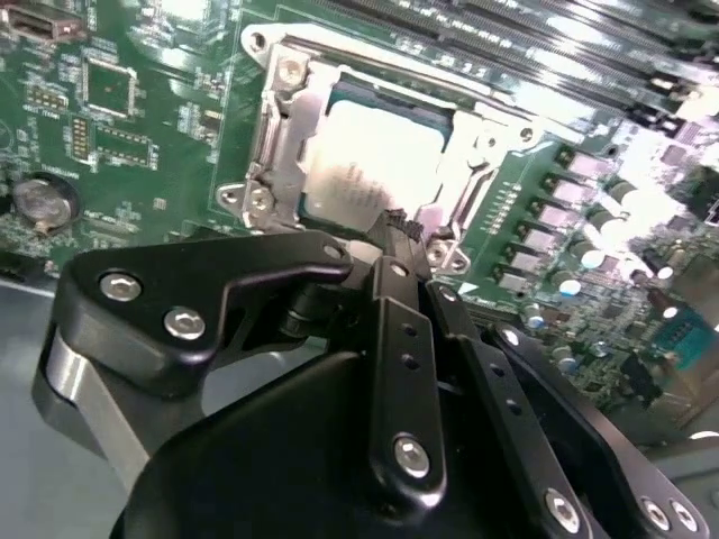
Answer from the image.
Measure how much further back the point at x=561, y=43 is relative to the point at x=649, y=485.
Answer:
Depth difference is 4.8 cm.
Looking at this photo, what's the depth of the point at x=318, y=284?
Answer:
The depth is 11.3 cm.
For this image, determine the depth of the point at x=528, y=147.
Answer:
Depth: 15.5 cm.
